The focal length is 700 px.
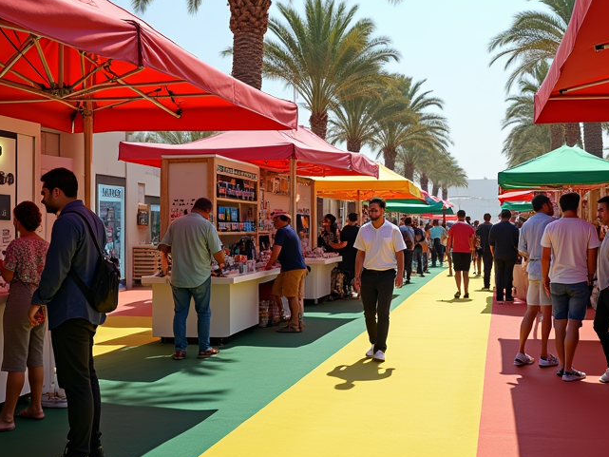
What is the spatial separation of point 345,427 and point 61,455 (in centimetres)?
221

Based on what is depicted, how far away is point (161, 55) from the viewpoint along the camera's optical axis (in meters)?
5.80

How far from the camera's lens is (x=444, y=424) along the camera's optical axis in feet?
19.7

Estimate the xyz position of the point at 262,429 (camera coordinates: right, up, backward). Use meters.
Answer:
(-0.34, -1.67, -5.87)

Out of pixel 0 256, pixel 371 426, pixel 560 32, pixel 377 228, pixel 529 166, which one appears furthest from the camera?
pixel 560 32

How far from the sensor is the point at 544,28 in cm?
2261

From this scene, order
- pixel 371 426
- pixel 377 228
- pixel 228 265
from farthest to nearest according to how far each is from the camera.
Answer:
pixel 228 265 → pixel 377 228 → pixel 371 426

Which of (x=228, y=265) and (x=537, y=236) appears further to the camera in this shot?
(x=228, y=265)

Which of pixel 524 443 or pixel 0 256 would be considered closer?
pixel 524 443

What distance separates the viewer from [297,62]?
23.6 m

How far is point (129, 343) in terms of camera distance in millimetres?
10249

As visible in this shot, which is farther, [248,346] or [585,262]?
[248,346]

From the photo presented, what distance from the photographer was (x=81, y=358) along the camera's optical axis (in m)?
4.87

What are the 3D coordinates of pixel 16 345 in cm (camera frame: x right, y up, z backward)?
(-242, -98, -613)

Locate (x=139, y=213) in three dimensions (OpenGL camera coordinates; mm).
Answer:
(-4686, 444, -20345)

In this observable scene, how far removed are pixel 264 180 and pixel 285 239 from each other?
4.66m

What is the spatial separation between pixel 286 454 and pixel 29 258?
2.70 m

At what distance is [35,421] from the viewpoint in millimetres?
6243

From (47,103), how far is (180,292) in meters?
2.78

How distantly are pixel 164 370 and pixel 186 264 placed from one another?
1363 millimetres

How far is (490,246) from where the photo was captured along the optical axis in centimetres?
1676

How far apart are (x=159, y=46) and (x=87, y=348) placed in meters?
2.48

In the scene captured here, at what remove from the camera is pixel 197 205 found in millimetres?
9228
